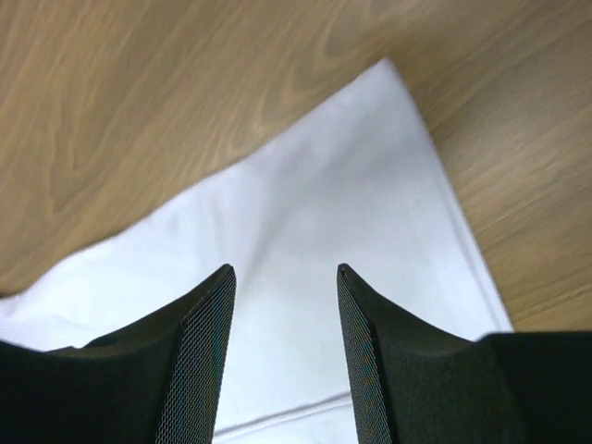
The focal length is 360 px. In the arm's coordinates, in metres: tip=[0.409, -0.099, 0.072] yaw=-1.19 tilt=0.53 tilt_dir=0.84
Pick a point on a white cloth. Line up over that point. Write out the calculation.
White cloth: at (350, 189)
Where the gripper would land: (314, 219)
Gap right in the picture ≈ 0.020 m
Gap up in the picture ≈ 0.019 m
Picture right, in the arm's axes = (cos(yaw), sin(yaw)) = (cos(-1.19), sin(-1.19)) = (0.372, -0.928)
Picture up, in the arm's axes = (-sin(yaw), cos(yaw)) = (0.928, 0.372)
Move = gap right · picture right + gap up · picture up = 0.020 · (0.372, -0.928) + 0.019 · (0.928, 0.372) = (0.025, -0.011) m
New position = tip + move = (0.409, -0.099) + (0.025, -0.011) = (0.434, -0.110) m
Length of the move = √(0.025² + (-0.011)²) = 0.027 m
Lined up before moving (within 0.02 m)? 0.027 ≥ 0.02, so no
